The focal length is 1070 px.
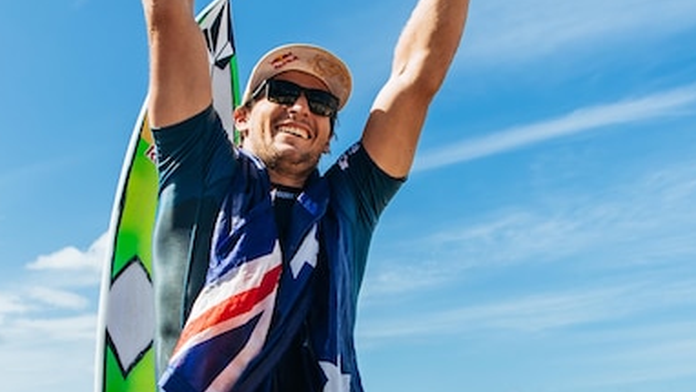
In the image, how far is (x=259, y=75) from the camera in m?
2.86

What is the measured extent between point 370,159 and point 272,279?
509 mm

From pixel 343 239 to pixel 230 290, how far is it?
1.18 ft

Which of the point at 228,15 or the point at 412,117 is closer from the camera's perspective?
the point at 412,117

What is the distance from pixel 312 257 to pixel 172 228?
1.18 feet

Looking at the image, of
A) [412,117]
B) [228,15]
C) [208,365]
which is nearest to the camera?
[208,365]

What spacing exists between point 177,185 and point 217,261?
227 millimetres

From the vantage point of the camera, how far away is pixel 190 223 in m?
2.60

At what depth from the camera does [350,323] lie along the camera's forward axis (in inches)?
102

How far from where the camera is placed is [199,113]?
8.41 ft

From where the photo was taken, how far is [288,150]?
2759 mm

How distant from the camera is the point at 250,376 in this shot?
239cm

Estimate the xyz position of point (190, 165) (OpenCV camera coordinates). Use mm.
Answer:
(-384, -75, 2581)

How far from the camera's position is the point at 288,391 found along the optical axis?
8.28 feet

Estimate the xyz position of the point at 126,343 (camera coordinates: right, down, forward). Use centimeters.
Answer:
(-138, 92, 662)

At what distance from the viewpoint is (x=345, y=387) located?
2454mm

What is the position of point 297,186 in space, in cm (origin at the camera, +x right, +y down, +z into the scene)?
(-13, -2, 278)

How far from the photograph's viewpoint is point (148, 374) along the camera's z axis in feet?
21.7

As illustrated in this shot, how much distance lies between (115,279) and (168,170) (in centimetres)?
457

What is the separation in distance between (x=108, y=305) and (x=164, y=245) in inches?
172

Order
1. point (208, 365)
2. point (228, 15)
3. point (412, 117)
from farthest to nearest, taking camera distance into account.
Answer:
point (228, 15)
point (412, 117)
point (208, 365)

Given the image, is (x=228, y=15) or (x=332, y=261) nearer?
(x=332, y=261)

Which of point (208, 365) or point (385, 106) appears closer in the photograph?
point (208, 365)
